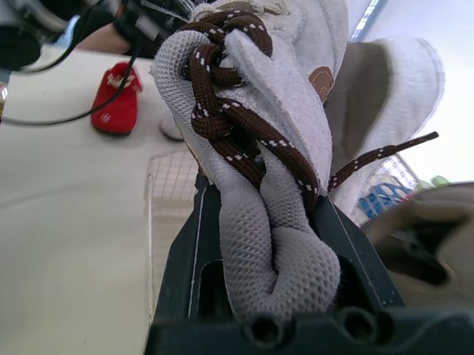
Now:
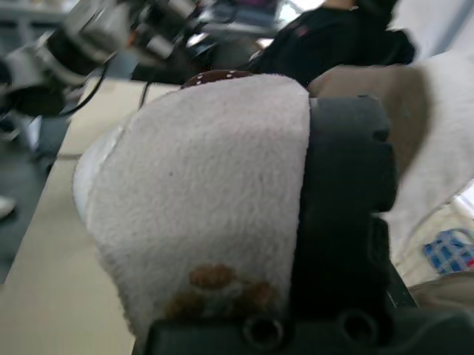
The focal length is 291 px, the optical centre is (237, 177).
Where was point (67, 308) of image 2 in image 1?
[53, 283]
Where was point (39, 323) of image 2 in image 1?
[27, 300]
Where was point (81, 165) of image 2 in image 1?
moved
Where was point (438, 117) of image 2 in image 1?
[395, 84]
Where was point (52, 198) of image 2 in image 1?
[8, 176]
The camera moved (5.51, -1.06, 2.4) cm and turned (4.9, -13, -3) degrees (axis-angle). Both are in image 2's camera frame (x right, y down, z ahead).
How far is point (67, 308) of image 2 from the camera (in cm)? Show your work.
In image 1: (53, 283)
Lens distortion: small
Without the rotation = (53, 283) rotated by (-4.9, 13, 3) degrees = (126, 291)
Disparity in x = 126 - 67 = 59 px
Pixels from centre = 126 - 237 = -111 px
Depth = (focal length * move right - pixels from centre * move ahead) / disparity = (291 * 5.51 - (-111) * 2.4) / 59 = (1603.41 - (-266.4)) / 59 = 1869.81 / 59 = 31.7 cm
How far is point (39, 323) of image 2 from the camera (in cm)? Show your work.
In image 1: (27, 300)
Lens distortion: small
Without the rotation = (27, 300) rotated by (-4.9, 13, 3) degrees = (103, 304)
Disparity in x = 103 - 39 = 64 px
Pixels from centre = 103 - 237 = -134 px
Depth = (focal length * move right - pixels from centre * move ahead) / disparity = (291 * 5.51 - (-134) * 2.4) / 64 = (1603.41 - (-321.6)) / 64 = 1925.01 / 64 = 30.1 cm
